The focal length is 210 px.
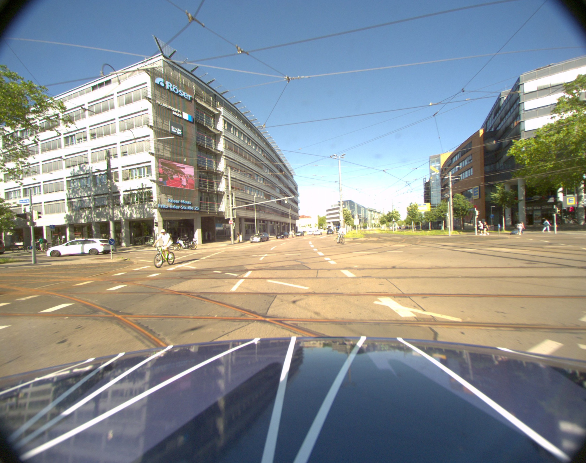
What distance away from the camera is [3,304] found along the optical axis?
5438mm

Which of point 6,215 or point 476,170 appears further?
point 476,170

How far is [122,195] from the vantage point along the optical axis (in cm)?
2747

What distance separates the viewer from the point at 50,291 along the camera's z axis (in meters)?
6.53

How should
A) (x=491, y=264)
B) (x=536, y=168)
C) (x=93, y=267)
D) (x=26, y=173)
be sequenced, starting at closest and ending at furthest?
(x=491, y=264) → (x=93, y=267) → (x=26, y=173) → (x=536, y=168)

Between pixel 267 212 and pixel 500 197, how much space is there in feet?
136

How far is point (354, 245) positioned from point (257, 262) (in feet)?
33.2

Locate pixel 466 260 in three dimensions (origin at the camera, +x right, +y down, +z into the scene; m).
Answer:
(7.87, 1.20, 9.36)

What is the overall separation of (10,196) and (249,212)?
4265 centimetres

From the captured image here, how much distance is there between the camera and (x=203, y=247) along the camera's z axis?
85.6ft

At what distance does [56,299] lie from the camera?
5.69 m

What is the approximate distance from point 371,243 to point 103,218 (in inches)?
1394

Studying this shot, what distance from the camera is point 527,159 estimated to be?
28201mm

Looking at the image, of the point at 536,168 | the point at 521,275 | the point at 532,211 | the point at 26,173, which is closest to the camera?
the point at 521,275

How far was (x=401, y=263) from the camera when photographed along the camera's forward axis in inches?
352

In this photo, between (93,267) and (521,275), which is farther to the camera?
(93,267)

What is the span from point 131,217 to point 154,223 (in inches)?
170

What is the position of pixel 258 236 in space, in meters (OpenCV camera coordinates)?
(-5.57, 0.42, 32.21)

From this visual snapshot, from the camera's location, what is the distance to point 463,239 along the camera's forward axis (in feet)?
65.1

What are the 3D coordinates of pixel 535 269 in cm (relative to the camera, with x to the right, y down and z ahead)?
(849, 124, 723)

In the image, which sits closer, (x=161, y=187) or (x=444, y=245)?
(x=444, y=245)

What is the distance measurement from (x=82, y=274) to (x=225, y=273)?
691cm

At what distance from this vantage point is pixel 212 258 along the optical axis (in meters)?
13.5
